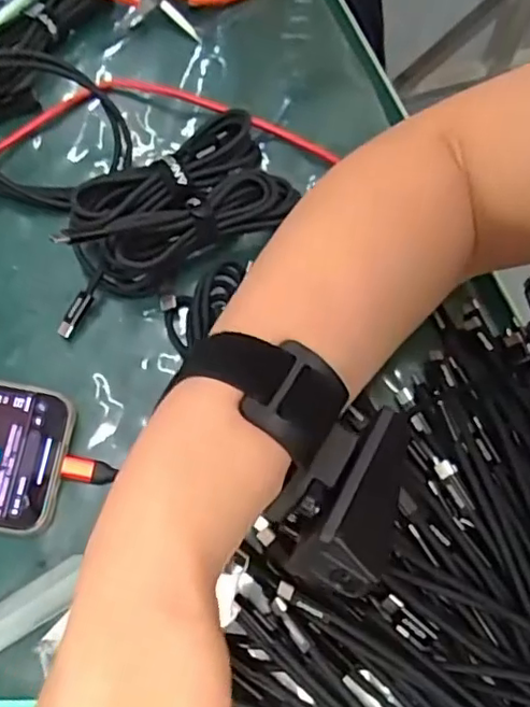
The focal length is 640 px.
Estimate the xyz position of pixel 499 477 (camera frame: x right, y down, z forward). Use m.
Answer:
(0.107, 0.059, 0.299)

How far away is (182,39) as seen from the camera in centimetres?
41.7

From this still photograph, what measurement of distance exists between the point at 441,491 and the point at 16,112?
0.33 m

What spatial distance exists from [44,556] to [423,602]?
180 millimetres

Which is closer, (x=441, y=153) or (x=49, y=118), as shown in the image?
(x=441, y=153)

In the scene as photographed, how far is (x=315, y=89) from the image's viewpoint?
40.0cm

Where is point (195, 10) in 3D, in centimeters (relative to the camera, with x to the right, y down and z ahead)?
(-4.5, -20.7, 41.4)

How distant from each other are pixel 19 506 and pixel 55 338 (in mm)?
92

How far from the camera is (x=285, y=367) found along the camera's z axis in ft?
0.69

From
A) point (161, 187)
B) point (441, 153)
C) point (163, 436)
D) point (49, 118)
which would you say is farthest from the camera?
point (49, 118)

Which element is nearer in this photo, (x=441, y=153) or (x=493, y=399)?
(x=441, y=153)

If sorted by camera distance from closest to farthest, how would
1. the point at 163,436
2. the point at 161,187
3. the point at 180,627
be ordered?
the point at 180,627 → the point at 163,436 → the point at 161,187

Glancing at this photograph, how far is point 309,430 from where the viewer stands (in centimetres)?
20.7

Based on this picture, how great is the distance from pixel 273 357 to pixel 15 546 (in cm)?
18.3

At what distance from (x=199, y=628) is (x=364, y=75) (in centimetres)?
34.3

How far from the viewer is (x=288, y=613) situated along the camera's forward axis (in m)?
0.27

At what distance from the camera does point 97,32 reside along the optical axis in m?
0.41

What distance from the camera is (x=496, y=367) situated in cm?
31.6

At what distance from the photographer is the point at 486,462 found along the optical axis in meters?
0.30

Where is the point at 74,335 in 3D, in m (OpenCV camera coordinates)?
(-0.103, -0.008, 0.341)

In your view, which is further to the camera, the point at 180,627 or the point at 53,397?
the point at 53,397

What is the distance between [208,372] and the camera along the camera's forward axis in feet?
0.68

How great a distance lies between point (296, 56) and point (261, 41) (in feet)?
0.08
